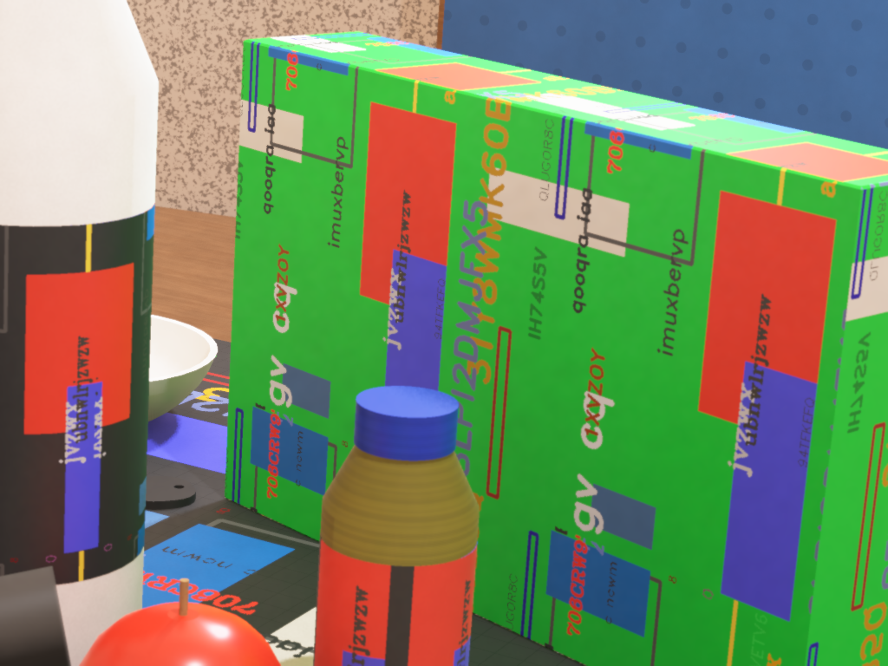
<question>How far from the camera would you say the surface at (498, 506) is? Answer in a sentence.</question>
<answer>The camera sees the surface at (498, 506) at a depth of 29.6 inches.</answer>
<question>How much distance lies between the bottle near (398, 538) and the surface at (225, 337), point to point? Answer in a sentence.</question>
<answer>The bottle near (398, 538) and the surface at (225, 337) are 113.6 inches apart.</answer>
<question>camera distance: the surface at (302, 166) less than the bottle near (398, 538)?</question>
<answer>no</answer>
<question>What's the depth of the surface at (28, 322) in this frame? Answer in a sentence.</question>
<answer>The surface at (28, 322) has a depth from the camera of 25.2 inches.</answer>
<question>How far does the surface at (852, 489) lie from the point of view of this shot? Answer in a sentence.</question>
<answer>The surface at (852, 489) is at a depth of 26.0 inches.</answer>
<question>depth from camera for the surface at (599, 546)
Answer in a sentence.</question>
<answer>The distance between the lens and the surface at (599, 546) is 28.3 inches.</answer>
<question>The surface at (225, 337) is less than 90 inches from camera, true?</question>
<answer>no</answer>
<question>What's the depth to the surface at (93, 307)? Answer in a sentence.</question>
<answer>The surface at (93, 307) sits 25.5 inches from the camera.</answer>
